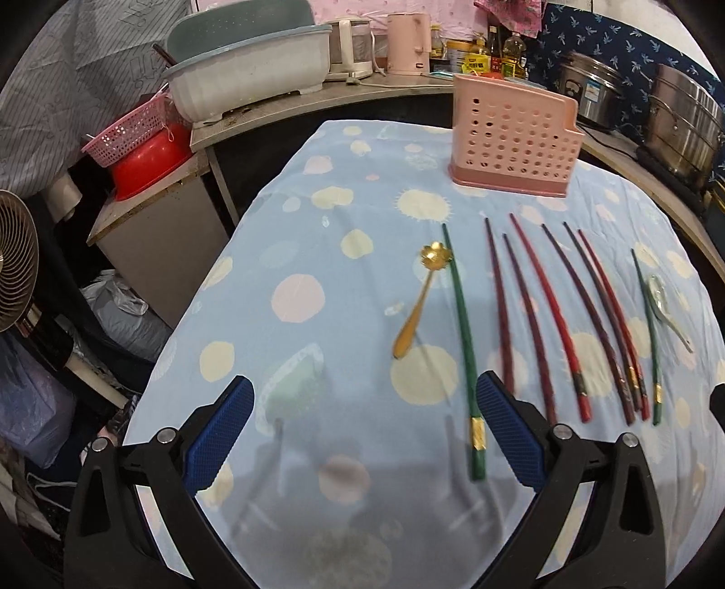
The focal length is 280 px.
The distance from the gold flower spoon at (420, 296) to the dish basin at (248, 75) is 613 mm.
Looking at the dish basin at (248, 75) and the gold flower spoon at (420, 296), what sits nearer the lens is the gold flower spoon.
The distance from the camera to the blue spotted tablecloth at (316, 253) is 264 mm.
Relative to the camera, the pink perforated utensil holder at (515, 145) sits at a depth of 277 mm.
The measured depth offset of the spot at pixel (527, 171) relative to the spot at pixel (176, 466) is 249 mm.
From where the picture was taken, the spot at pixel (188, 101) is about 413 mm away.
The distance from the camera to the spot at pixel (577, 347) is 180 mm.
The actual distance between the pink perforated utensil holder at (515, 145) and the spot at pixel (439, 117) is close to 655 mm.
